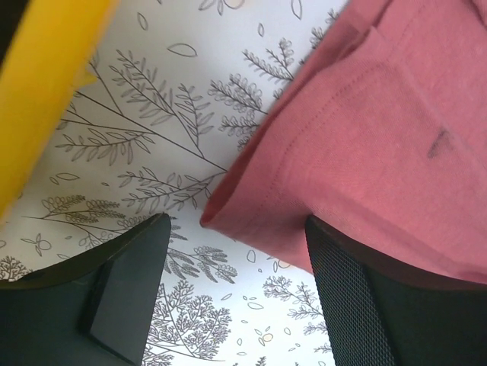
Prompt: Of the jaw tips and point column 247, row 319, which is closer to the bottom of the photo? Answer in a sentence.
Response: Point column 247, row 319 is closer to the bottom edge than the jaw tips.

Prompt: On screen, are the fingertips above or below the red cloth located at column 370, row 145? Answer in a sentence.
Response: In the shot, the fingertips are below the red cloth located at column 370, row 145.

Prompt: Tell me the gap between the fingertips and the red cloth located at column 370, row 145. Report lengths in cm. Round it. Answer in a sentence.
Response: Distance from the claw tips to the red cloth located at column 370, row 145 is estimated at 8 cm.

